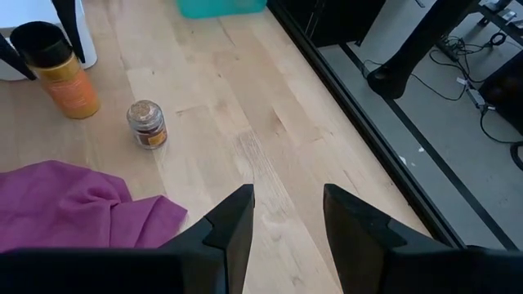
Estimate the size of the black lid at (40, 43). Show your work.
Actual size ≈ 5.0 cm
Endpoints: (29, 22), (52, 66)
Size in pixels = √((52 - 29)² + (66 - 22)²) = 50 px
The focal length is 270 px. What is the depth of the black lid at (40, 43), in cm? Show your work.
Distance = focal length × actual size / size in pixels = 270 × 5.0 / 50 = 27.0 cm
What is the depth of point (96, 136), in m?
0.34
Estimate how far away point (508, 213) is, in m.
1.46
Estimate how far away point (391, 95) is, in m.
1.74
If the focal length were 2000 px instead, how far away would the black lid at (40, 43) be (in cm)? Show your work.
Distance = focal length × actual size / size in pixels = 2000 × 5.0 / 50 = 200.0 cm
